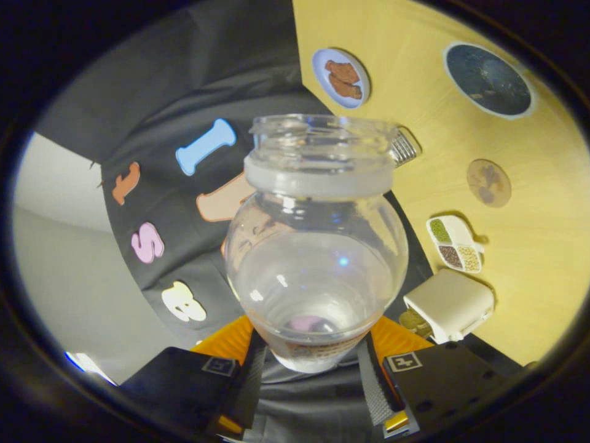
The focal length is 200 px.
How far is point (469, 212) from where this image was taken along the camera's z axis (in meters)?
0.27

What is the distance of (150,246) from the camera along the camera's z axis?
85.6cm

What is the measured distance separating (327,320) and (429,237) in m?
0.52

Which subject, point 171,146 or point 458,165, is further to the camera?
point 171,146

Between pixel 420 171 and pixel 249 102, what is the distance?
2.457ft

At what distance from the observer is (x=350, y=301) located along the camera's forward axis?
0.201 ft

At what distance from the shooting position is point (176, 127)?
789 mm

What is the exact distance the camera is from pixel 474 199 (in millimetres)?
241

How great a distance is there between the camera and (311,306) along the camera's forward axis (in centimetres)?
6.2

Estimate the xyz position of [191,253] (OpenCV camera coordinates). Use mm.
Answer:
(-464, 155, 806)

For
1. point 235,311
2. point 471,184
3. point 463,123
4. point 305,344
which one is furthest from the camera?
point 235,311

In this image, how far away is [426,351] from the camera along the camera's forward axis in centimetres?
5.6

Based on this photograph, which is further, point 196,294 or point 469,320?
point 196,294

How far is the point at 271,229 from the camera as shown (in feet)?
0.22

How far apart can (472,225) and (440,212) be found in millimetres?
93

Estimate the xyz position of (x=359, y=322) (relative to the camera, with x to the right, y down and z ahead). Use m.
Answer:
(0.023, 0.043, 0.063)

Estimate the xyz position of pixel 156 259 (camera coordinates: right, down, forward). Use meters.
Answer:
(-0.726, 0.212, 0.850)

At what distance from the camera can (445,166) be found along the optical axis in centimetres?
27.8

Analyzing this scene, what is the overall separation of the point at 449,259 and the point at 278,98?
874 mm

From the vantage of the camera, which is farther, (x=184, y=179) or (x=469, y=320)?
(x=184, y=179)

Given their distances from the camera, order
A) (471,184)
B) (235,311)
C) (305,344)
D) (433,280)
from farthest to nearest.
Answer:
(235,311) → (433,280) → (471,184) → (305,344)

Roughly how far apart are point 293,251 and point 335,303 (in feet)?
0.08
